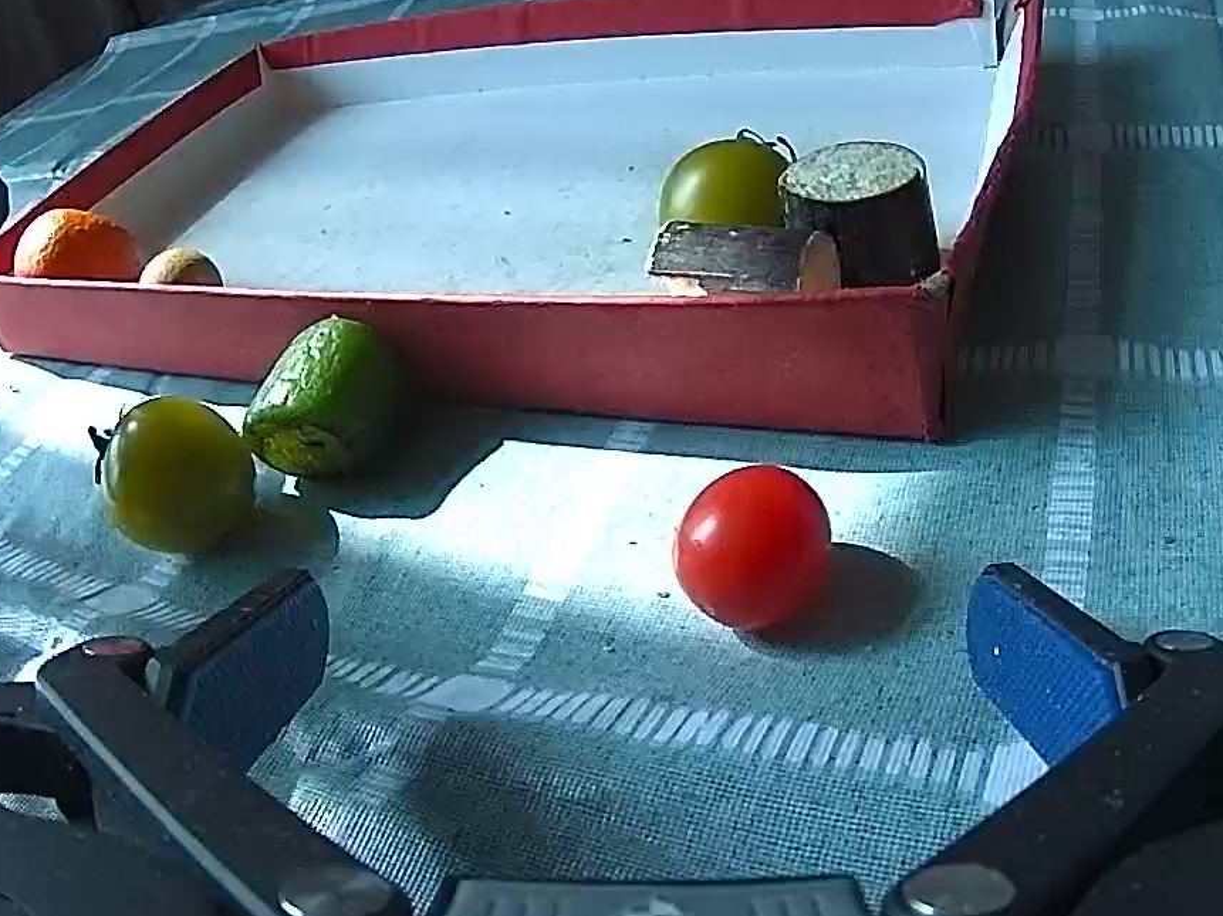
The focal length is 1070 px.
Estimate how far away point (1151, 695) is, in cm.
7.8
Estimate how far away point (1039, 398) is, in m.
0.202
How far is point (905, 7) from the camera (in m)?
0.336
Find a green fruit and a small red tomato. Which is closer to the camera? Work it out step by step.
Green fruit: at (333, 396), depth ≈ 21.7 cm
Small red tomato: at (750, 537), depth ≈ 16.3 cm
Comparison: 16.3 < 21.7
Closer to the camera: small red tomato
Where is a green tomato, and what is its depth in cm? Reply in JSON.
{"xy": [719, 185], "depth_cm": 24.6}
